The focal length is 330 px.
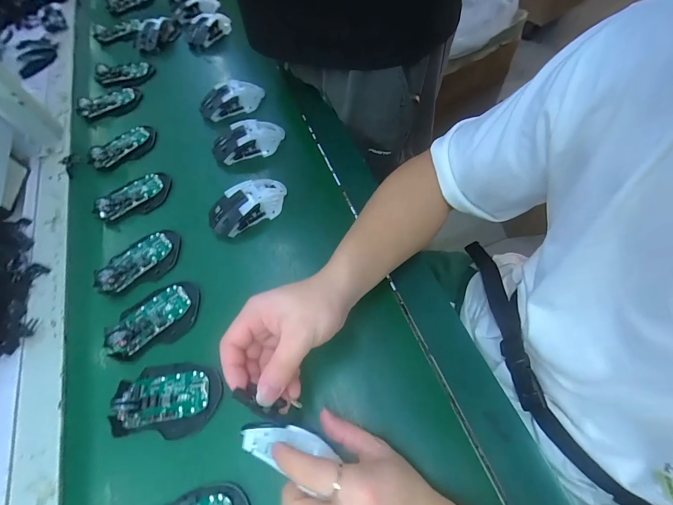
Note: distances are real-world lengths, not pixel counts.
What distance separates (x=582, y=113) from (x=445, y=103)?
107.0 centimetres

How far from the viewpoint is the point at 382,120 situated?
0.54 m

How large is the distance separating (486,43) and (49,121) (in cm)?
110.7

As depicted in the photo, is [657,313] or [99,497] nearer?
[657,313]

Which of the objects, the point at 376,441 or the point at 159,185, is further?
the point at 159,185

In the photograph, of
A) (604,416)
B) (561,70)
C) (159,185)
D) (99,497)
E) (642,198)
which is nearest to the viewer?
(642,198)

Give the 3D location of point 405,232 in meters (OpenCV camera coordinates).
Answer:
(0.078, -0.023, 0.370)

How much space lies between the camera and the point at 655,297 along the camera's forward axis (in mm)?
231

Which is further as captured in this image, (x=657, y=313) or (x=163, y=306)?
(x=163, y=306)

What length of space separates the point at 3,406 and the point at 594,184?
2.077ft

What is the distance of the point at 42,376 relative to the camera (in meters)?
0.39

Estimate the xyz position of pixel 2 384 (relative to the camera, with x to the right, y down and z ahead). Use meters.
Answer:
(-0.396, 0.157, 0.390)

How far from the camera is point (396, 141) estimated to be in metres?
0.58

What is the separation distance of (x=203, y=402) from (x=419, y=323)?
0.26 m

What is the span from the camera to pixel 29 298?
439 mm

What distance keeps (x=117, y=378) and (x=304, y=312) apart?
269 millimetres

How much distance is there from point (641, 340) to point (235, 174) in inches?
20.54

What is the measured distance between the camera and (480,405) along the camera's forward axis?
1.105 ft

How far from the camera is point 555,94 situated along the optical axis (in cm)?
25.7

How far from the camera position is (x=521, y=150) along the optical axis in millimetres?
298

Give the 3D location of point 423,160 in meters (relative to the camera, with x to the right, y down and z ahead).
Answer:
(0.106, -0.111, 0.400)

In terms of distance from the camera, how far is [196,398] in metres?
0.36

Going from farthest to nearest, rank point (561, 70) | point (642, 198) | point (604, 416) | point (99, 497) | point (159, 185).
point (159, 185) > point (99, 497) > point (604, 416) > point (561, 70) > point (642, 198)
